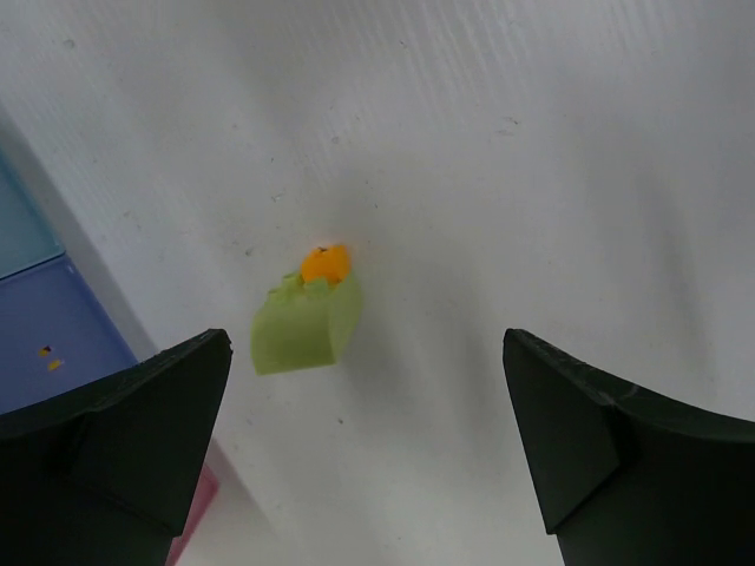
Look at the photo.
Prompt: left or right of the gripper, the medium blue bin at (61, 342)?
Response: Aligning the TCP with the medium blue bin at (61, 342) requires a shift to the left.

